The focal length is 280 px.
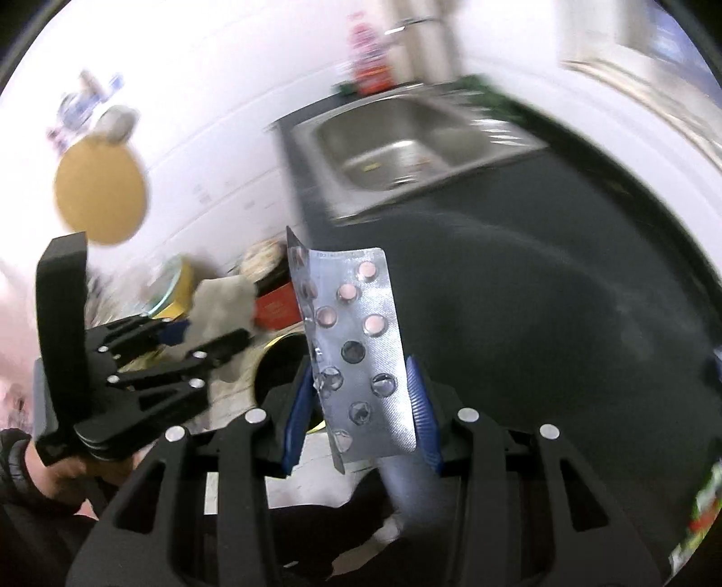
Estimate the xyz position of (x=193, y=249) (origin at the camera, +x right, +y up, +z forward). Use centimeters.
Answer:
(-76.7, 20.8, 107.2)

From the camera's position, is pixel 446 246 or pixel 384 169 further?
pixel 384 169

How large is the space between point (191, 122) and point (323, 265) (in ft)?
3.196

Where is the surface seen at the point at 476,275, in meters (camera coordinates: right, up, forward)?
(0.129, 0.023, 0.295)

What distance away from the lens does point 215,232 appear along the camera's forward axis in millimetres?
1058

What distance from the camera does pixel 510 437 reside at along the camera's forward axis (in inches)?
2.76

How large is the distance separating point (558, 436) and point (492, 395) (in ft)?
0.607

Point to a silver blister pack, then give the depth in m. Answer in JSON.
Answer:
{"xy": [356, 342], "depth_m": 0.121}

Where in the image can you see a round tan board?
(102, 193)

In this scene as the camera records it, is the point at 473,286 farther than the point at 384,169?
No

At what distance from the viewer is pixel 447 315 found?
28.2 cm

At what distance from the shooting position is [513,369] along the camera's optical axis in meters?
0.234

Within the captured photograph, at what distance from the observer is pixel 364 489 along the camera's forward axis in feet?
2.473

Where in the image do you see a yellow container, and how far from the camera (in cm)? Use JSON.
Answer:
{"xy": [178, 289], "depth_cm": 90.1}

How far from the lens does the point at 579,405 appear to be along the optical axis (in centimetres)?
19.2

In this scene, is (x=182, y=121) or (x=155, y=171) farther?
(x=155, y=171)

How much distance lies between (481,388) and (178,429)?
0.802 ft

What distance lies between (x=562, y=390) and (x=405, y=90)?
819 mm

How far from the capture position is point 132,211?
784mm

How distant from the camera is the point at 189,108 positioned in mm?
628
